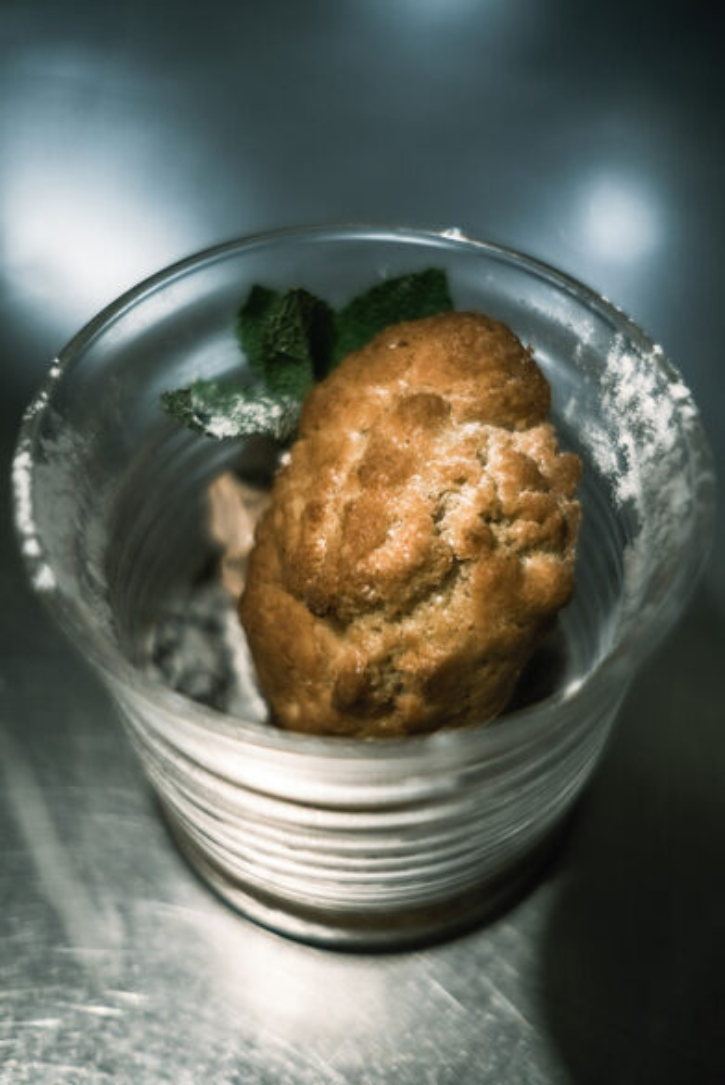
**I'm curious how wide the glass rim @ (353,746) is.
A) 4.7 cm
B) 2.8 cm
C) 7.9 cm
D) 13.3 cm**
C

**How wide is the baked pastry @ (414,536), so I know how far to open the claw?
A) 5.4 cm
B) 2.7 cm
C) 7.8 cm
D) 3.8 cm**
D

